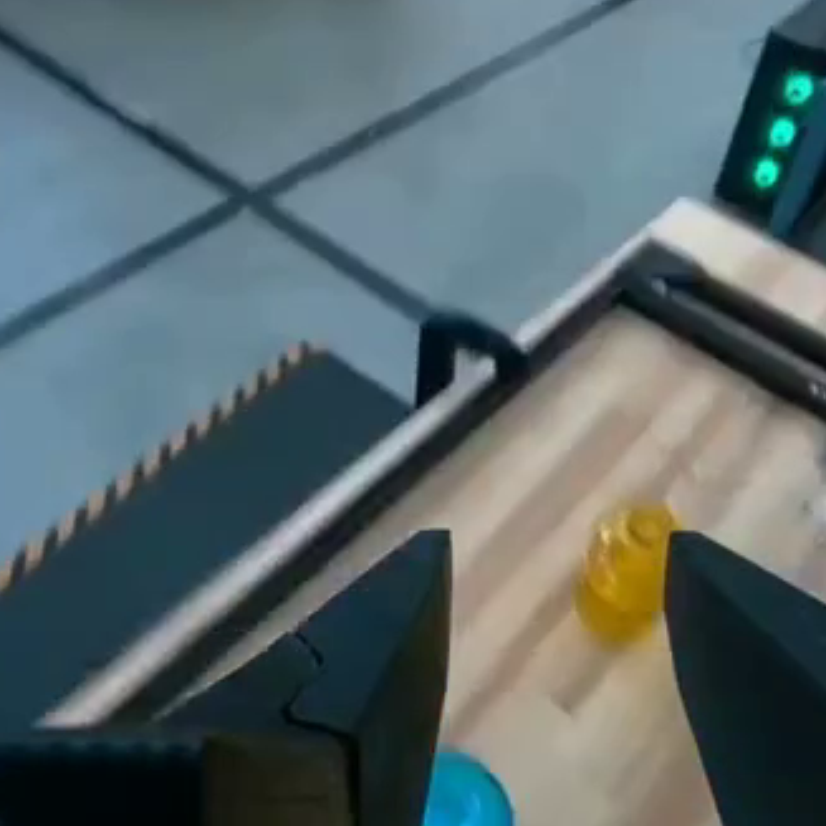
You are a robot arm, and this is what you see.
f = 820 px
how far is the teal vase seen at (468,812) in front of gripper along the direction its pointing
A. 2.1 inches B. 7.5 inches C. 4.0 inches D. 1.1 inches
B
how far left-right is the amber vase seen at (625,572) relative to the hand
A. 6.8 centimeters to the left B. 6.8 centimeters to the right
B
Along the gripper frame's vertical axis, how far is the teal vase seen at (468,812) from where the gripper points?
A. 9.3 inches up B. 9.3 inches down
B
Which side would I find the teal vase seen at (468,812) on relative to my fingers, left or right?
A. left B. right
A
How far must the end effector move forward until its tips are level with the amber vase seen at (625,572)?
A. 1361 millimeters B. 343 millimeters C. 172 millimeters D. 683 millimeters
B
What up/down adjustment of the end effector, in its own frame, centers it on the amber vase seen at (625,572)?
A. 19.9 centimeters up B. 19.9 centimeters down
B
